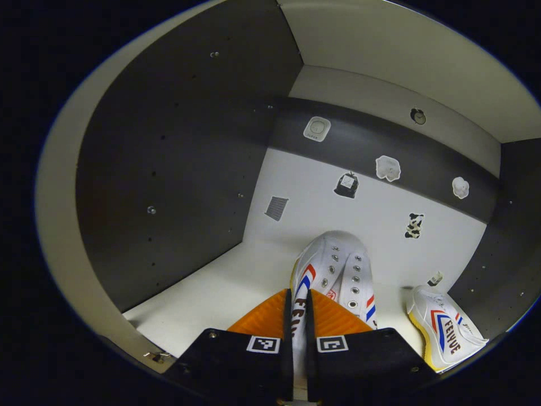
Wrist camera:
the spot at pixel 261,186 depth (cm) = 30
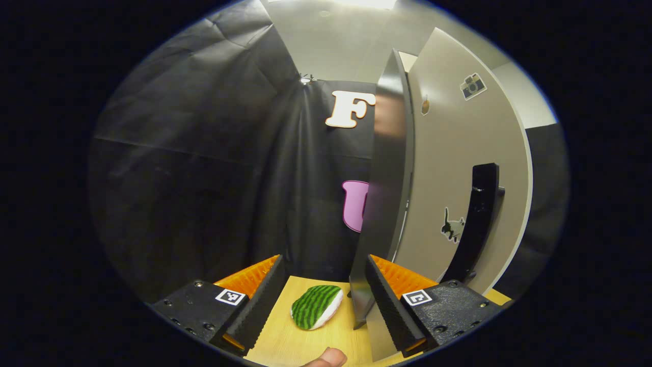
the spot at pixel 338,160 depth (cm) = 85
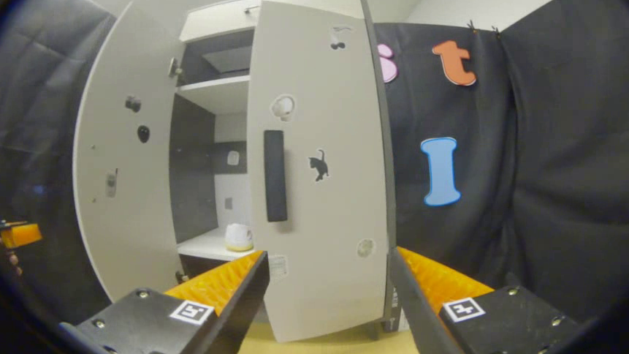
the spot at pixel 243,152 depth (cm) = 78
